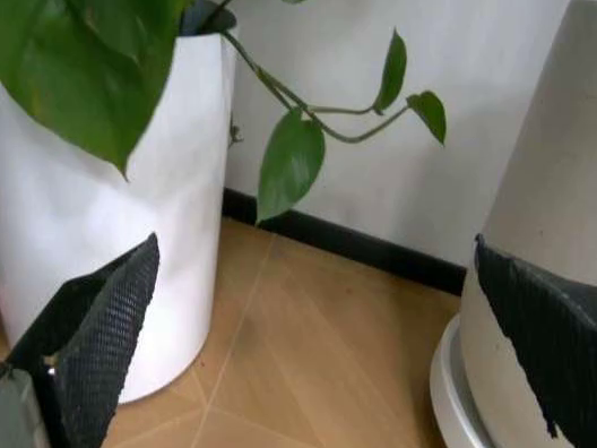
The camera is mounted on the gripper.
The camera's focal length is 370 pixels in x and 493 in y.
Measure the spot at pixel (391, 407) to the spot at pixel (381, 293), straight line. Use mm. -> Around 252 millimetres
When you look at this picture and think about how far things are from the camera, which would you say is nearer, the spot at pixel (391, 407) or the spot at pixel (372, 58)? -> The spot at pixel (391, 407)
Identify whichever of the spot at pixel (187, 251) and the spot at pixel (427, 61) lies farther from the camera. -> The spot at pixel (427, 61)
